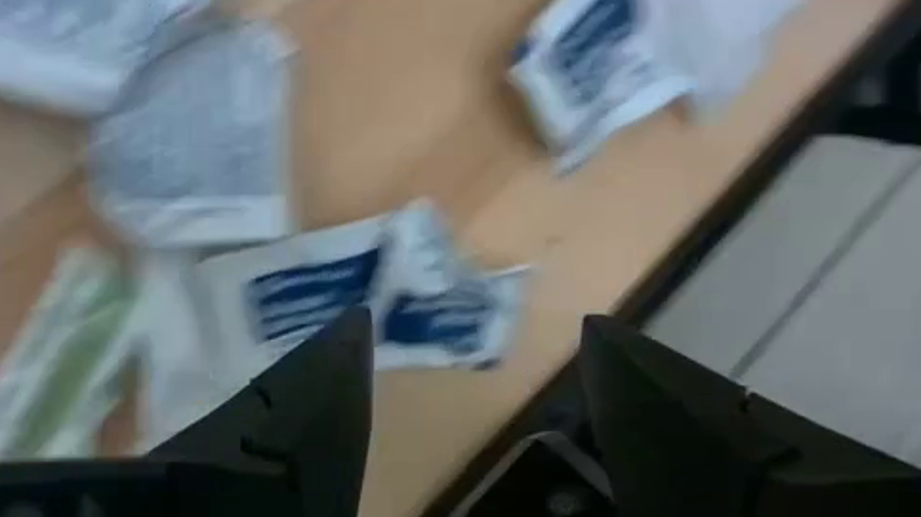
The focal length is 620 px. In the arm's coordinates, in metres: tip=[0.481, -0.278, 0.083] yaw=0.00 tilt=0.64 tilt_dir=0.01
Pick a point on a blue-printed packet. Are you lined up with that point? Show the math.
Blue-printed packet: pixel (357, 287)
Going straight down, the gripper lands at: (357, 261)
Error right in the image ~ 0.000 m
Error up in the image ~ -0.006 m
Image right, in the arm's axes = (cos(yaw), sin(yaw)) = (cos(0.00), sin(0.00)) = (1.000, 0.000)
Image up, in the arm's axes = (-sin(yaw), cos(yaw)) = (0.000, 1.000)
Move = error right * image right + error up * image up = 0.000 * (1.000, 0.000) + (-0.006) * (0.000, 1.000) = (0.000, -0.006) m
Goal = tip + move = (0.481, -0.278) + (0.000, -0.006) = (0.481, -0.284) m
Length of the move = sqrt(0.000**2 + (-0.006)**2) = 0.006 m
Lined up (within 0.02 m)? 0.006 < 0.02, so yes
